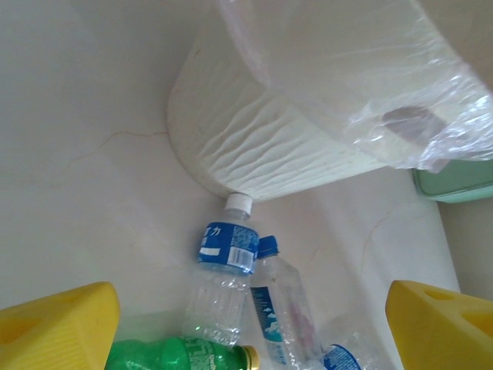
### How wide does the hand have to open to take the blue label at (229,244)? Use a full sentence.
A grasp on the blue label at (229,244) requires a jaw opening of about 0.043 metres.

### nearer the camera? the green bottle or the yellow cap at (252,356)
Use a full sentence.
Of the green bottle and the yellow cap at (252,356), the shallower in depth is the green bottle.

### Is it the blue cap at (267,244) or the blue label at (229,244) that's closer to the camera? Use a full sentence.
Of the blue cap at (267,244) and the blue label at (229,244), the lower depth value goes to the blue label.

